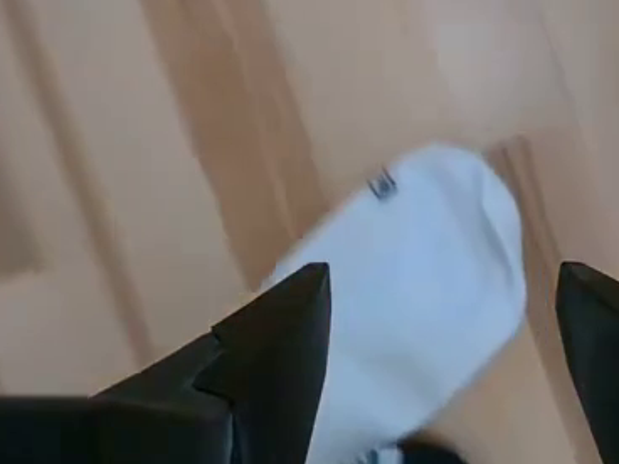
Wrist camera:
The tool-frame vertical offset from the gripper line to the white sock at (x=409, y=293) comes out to two inches down.
